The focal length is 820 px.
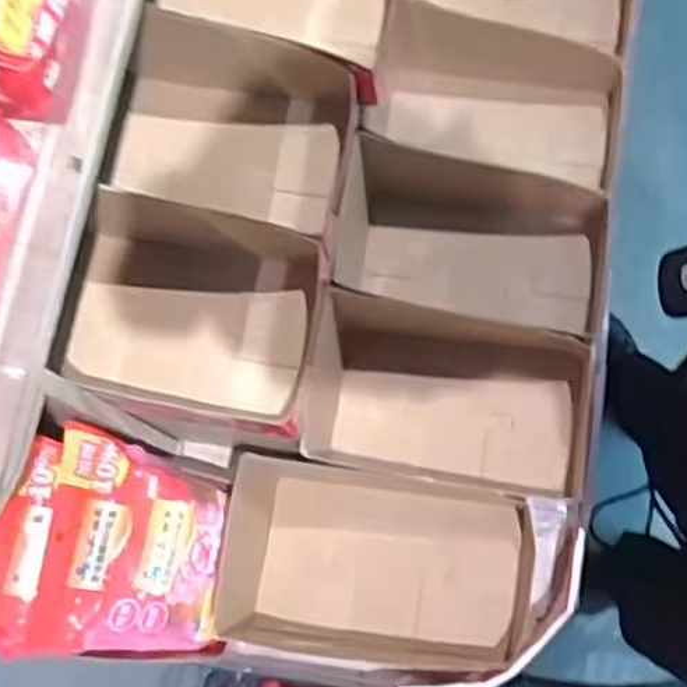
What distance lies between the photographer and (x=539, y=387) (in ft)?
2.621

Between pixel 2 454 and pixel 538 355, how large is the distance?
486mm

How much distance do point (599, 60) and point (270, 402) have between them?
0.500 meters

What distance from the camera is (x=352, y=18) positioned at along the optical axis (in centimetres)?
76.2

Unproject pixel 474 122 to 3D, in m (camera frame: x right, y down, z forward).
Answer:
(0.143, -0.237, 0.893)

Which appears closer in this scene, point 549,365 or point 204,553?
point 204,553

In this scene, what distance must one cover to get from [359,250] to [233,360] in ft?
0.728

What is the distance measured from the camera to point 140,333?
0.714 meters

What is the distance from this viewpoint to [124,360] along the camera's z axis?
71.0 centimetres

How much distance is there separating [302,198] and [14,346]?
279 mm

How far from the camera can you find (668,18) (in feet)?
4.537

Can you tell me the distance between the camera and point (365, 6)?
0.767 meters

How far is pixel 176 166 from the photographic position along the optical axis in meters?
0.752

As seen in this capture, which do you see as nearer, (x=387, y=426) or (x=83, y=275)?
(x=83, y=275)

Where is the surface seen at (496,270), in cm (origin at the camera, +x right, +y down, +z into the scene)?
(16.1, -7.6, 84.8)

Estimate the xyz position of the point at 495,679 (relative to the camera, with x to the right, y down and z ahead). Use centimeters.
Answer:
(13.1, 29.0, 67.9)

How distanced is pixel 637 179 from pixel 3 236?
1291mm

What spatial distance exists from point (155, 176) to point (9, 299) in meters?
0.240

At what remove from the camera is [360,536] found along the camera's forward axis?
78.6 cm

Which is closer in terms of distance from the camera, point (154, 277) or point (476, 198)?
point (154, 277)

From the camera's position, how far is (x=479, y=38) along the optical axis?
2.758 feet
